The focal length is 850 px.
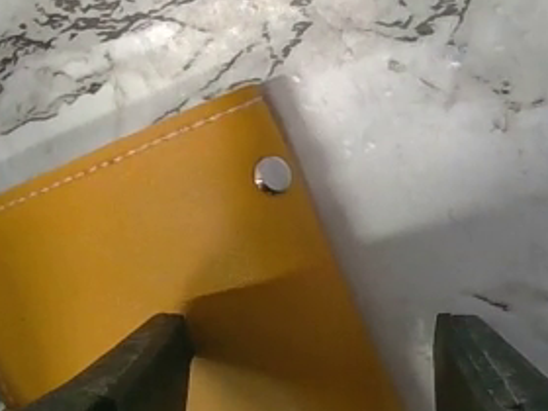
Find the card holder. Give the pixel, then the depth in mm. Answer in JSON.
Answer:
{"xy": [165, 241], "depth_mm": 158}

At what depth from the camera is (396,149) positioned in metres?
0.144

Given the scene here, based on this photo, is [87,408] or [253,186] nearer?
[87,408]

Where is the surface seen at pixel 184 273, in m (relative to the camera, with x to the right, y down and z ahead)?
(-0.016, 0.012, 0.158)

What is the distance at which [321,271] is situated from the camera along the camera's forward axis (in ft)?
0.495

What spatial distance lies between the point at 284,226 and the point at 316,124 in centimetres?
1.9

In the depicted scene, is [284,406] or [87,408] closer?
[87,408]

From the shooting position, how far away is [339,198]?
0.497 ft

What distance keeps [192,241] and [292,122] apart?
0.093ft

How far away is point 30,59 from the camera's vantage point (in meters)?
0.172

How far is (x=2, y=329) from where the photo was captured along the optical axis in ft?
0.575

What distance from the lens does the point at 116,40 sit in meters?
0.162

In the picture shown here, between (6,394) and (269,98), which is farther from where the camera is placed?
(6,394)

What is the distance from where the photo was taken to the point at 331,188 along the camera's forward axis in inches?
5.97

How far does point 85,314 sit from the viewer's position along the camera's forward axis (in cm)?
16.7

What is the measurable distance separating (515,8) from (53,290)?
0.101 metres

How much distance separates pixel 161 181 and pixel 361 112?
3.8 cm

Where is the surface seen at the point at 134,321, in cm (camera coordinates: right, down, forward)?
(-2.6, 2.2, 16.4)
